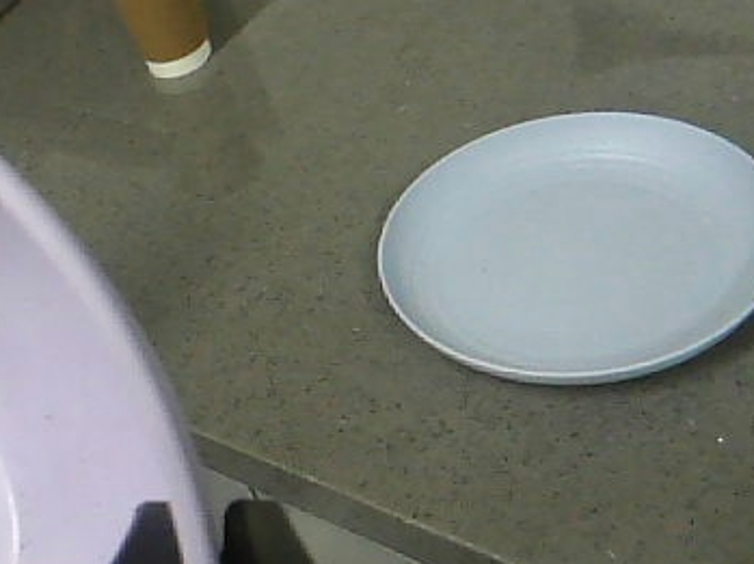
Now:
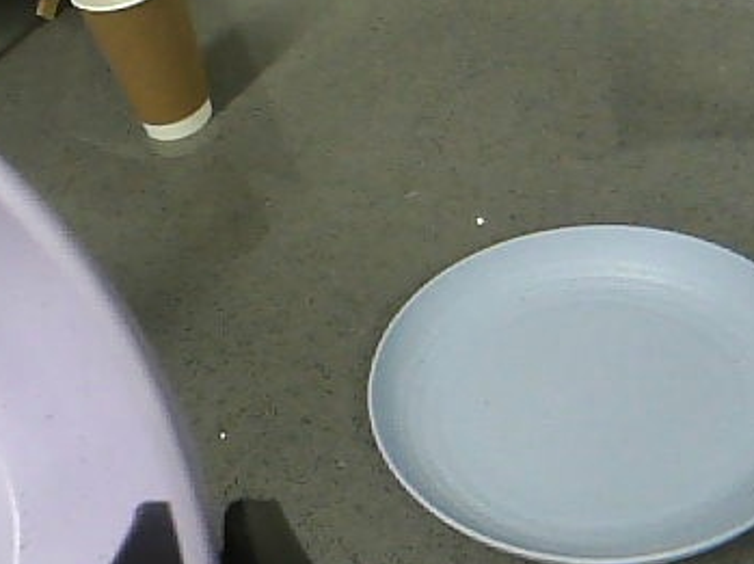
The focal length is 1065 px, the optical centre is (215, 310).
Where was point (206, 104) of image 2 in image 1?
[205, 43]
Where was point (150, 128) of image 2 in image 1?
[154, 67]
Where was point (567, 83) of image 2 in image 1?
[538, 7]
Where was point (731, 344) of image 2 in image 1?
[695, 204]
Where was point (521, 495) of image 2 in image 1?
[518, 338]
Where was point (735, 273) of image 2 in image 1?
[696, 144]
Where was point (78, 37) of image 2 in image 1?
out of view
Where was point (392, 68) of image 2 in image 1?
[376, 4]
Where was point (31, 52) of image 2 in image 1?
[32, 11]
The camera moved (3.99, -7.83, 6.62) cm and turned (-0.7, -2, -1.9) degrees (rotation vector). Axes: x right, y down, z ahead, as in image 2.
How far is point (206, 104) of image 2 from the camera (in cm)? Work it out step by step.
In image 1: (205, 43)
Lens distortion: small
Corrected for the turn = (205, 43) rotated by (0.7, 2, 1.9) degrees = (251, 29)
Parallax in y = 29 - 104 = -75 px
Pixels from centre = 29 - 310 = -281 px
Depth = (focal length * move down - pixels from centre * move ahead) / parallax = (1065 * (-7.83) - (-281) * 6.62) / (-75) = (-8338.95 - (-1860.22)) / (-75) = -6478.73 / (-75) = 86.4 cm
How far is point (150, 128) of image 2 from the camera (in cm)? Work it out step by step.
In image 1: (154, 67)
Lens distortion: small
Corrected for the turn = (154, 67) rotated by (0.7, 2, 1.9) degrees = (199, 52)
Parallax in y = 52 - 128 = -76 px
Pixels from centre = 52 - 310 = -258 px
Depth = (focal length * move down - pixels from centre * move ahead) / parallax = (1065 * (-7.83) - (-258) * 6.62) / (-76) = (-8338.95 - (-1707.96)) / (-76) = -6630.99 / (-76) = 87.2 cm
